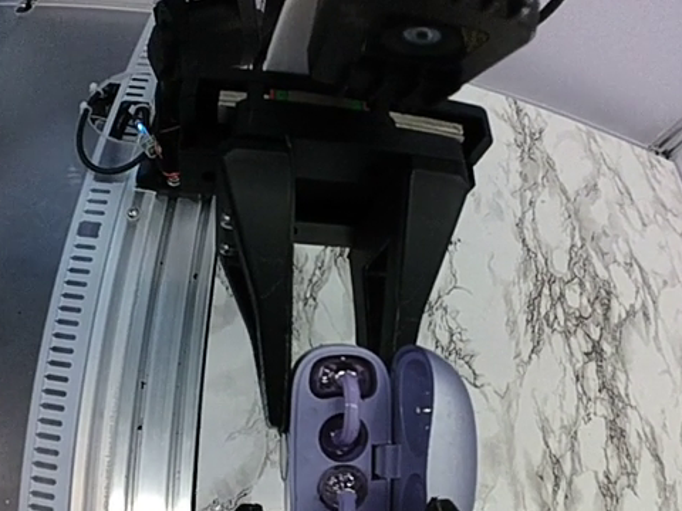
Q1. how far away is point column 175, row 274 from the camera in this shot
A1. 0.373 metres

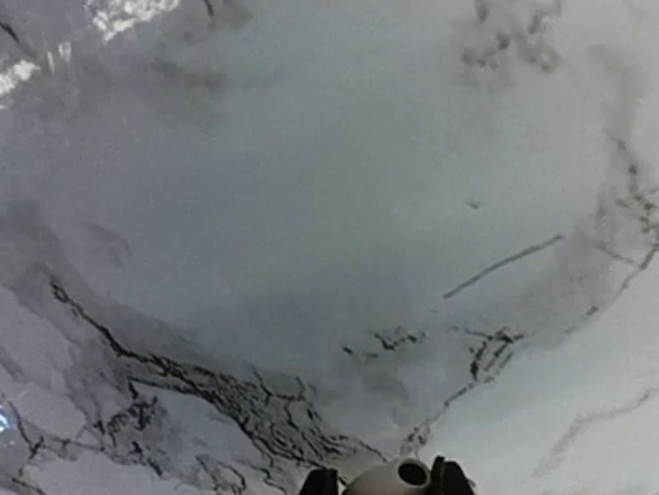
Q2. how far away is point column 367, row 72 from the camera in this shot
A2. 0.073 metres

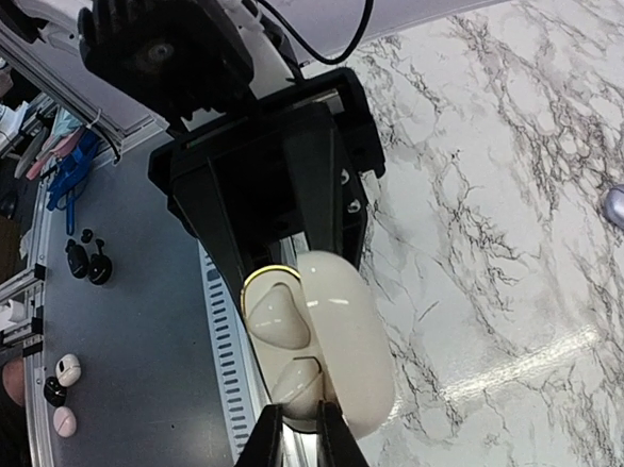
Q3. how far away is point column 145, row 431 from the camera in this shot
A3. 0.400 metres

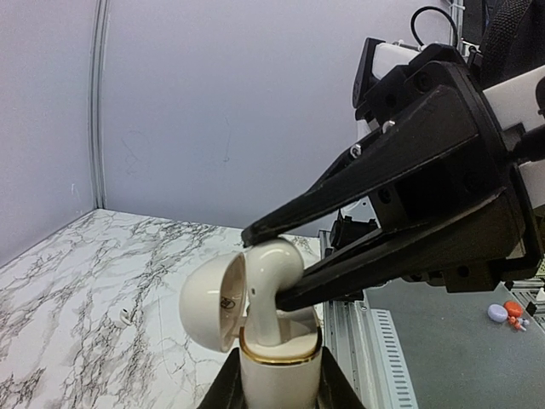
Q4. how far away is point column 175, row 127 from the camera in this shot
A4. 0.755 metres

